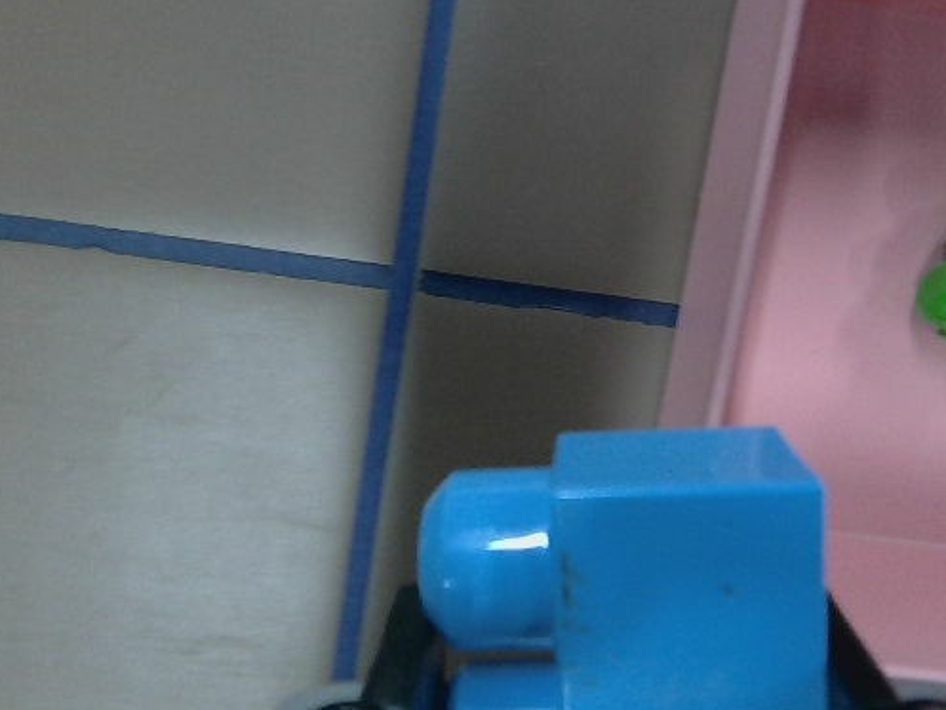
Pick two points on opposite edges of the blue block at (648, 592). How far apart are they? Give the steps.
Real size ≈ 5.7 cm
Endpoints: (423, 592), (823, 592)
Size in the image = 823 − 423 = 400 px
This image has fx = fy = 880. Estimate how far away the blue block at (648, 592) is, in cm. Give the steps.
Depth = focal length × real size / size in the image = 880 × 5.7 / 400 = 12.5 cm
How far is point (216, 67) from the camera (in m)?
0.336
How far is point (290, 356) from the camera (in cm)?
35.0
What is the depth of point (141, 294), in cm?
34.3
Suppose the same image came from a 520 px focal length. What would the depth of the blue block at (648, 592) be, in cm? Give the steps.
Depth = focal length × real size / size in the image = 520 × 5.7 / 400 = 7.4 cm
